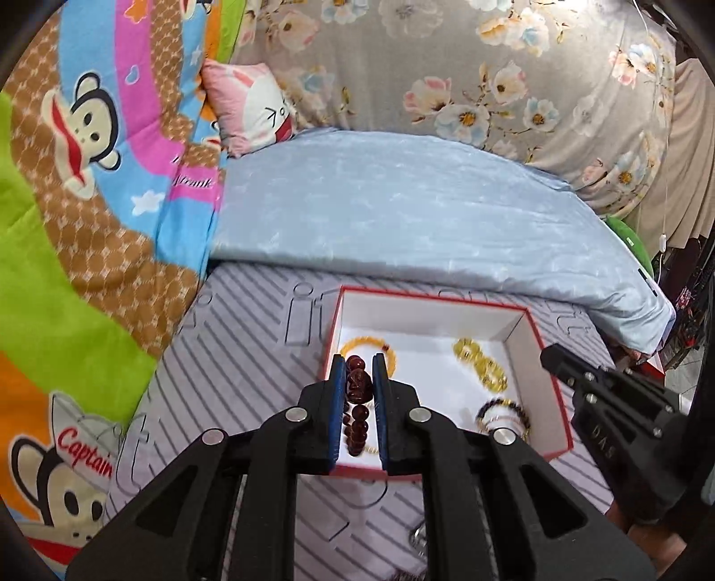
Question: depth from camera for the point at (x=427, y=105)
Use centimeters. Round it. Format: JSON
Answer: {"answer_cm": 85}

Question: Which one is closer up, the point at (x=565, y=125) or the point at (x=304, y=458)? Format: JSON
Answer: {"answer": "point at (x=304, y=458)"}

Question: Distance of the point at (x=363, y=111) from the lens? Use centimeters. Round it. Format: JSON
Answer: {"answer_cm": 90}

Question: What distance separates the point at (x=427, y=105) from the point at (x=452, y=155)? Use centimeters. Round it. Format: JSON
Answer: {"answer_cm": 23}

